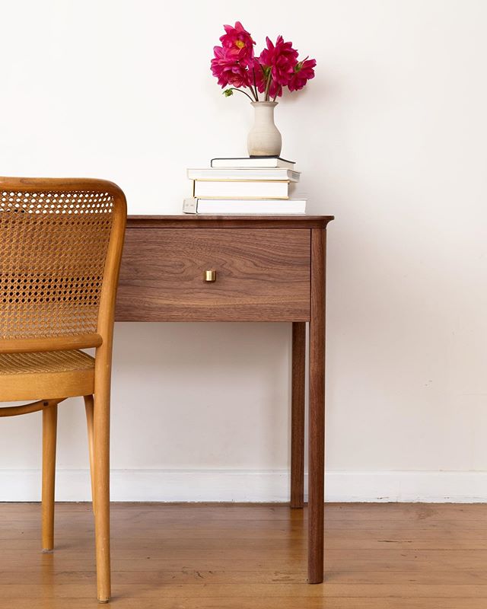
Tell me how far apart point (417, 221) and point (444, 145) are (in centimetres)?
23

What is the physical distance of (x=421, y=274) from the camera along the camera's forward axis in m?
2.17

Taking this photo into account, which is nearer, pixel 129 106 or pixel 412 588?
pixel 412 588

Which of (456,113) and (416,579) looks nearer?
(416,579)

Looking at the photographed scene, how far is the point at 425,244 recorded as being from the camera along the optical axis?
2.16 meters

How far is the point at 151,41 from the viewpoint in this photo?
2105mm

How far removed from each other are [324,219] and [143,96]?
0.82 meters

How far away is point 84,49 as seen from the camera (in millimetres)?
2105

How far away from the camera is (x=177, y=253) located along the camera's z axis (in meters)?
1.61

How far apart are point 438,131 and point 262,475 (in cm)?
112

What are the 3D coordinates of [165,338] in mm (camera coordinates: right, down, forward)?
(-228, 99, 2158)

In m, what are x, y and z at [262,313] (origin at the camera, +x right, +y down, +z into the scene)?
(0.04, 0.02, 1.60)

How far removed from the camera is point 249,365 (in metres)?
2.17

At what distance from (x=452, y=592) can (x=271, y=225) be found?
0.88 meters

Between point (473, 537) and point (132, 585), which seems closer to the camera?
point (132, 585)

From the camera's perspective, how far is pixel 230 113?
83.4 inches

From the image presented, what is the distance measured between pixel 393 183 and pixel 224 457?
0.94 metres

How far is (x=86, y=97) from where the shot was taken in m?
2.12

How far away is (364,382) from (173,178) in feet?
2.67

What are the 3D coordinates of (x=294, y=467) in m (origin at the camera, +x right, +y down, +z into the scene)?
(0.14, 0.46, 2.09)

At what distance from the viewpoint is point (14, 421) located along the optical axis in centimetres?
217
